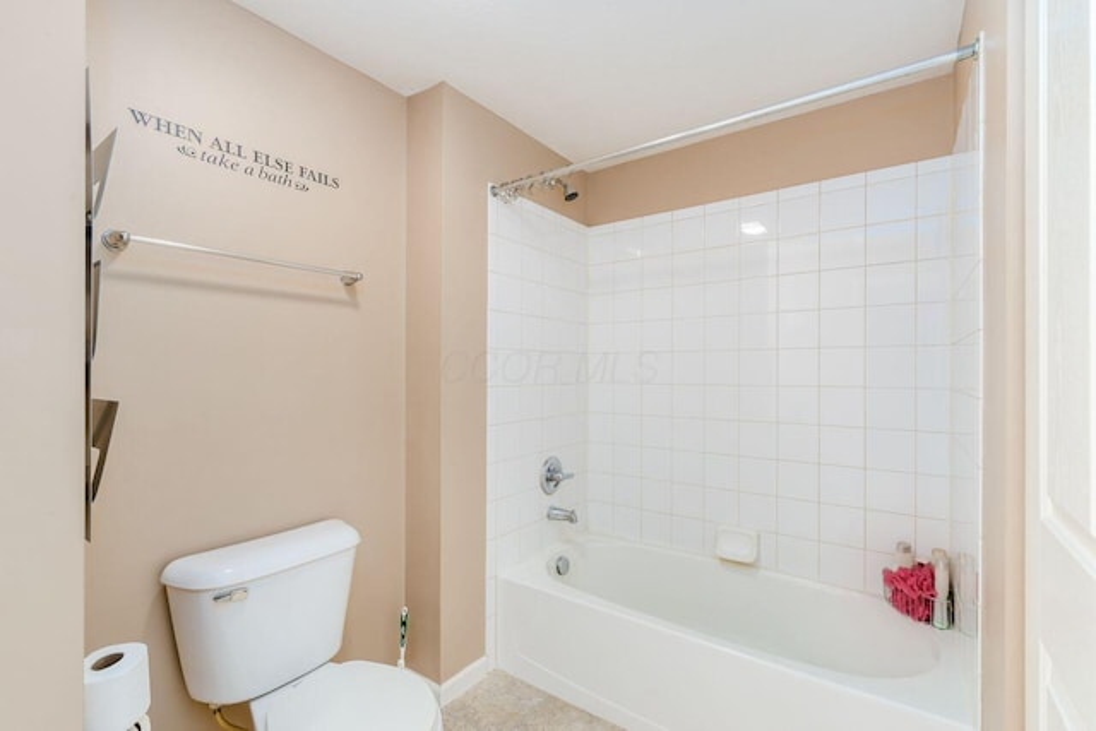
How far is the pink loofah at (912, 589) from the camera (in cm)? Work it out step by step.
Edges: (918, 562), (918, 622)
True size: about 21.5 cm
Size in the image = 622 - 562 = 60 px
Focal length: about 510 px
Depth = focal length * true size / size in the image = 510 * 21.5 / 60 = 182.8 cm
